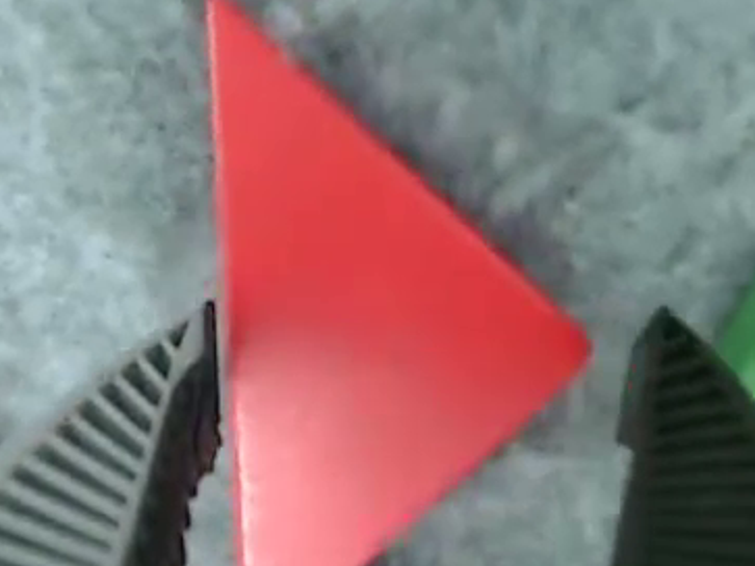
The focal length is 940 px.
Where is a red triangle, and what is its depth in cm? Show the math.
Location: (392, 350)
Edges: (228, 329), (558, 309)
Span in the image = sqrt((558 - 228)^2 + (329 - 309)^2) = 331 px
Physical span ≈ 4.1 cm
Depth = focal length * physical span / span in the image = 940 * 4.1 / 331 = 11.6 cm
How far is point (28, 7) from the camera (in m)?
0.122
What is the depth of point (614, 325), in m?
0.131
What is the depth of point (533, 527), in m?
0.139
